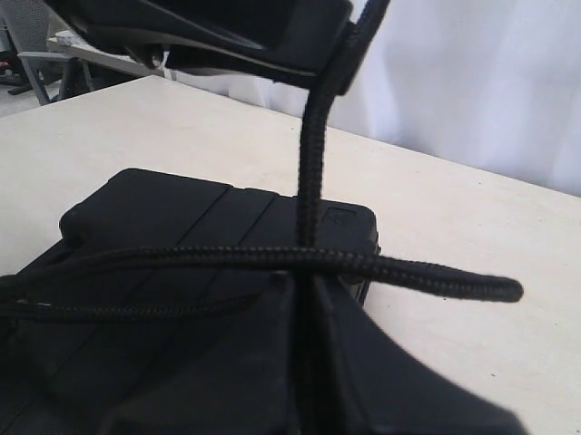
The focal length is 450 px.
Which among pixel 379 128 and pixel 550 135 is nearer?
pixel 550 135

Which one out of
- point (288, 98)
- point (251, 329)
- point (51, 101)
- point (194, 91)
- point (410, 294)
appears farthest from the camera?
point (51, 101)

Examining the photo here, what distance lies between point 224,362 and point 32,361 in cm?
17.9

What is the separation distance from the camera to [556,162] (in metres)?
0.46

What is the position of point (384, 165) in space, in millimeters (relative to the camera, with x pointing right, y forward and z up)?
(109, 512, 39)

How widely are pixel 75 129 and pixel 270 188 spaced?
32.8 cm

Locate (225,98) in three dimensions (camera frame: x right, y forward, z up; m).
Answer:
(-0.105, 0.732, 0.165)

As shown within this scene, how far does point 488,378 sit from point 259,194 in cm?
18.9

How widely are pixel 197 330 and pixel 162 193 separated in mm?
135

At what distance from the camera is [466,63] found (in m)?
0.47

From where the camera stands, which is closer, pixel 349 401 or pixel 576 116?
pixel 349 401

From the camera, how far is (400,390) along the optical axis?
2.46 inches

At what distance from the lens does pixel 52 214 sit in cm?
43.6

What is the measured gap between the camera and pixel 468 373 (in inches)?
10.69

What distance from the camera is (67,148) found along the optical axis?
0.57 m

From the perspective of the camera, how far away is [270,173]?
0.50 meters

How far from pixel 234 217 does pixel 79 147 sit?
36.6 centimetres

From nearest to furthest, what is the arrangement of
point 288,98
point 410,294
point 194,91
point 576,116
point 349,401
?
point 349,401
point 410,294
point 576,116
point 288,98
point 194,91

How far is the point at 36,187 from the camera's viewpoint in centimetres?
48.3

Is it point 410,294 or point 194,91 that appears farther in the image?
point 194,91

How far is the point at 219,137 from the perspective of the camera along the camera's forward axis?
0.59 meters

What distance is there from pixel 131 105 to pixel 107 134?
0.378 feet

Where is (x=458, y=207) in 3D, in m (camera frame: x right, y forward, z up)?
(0.163, 0.434, -0.008)
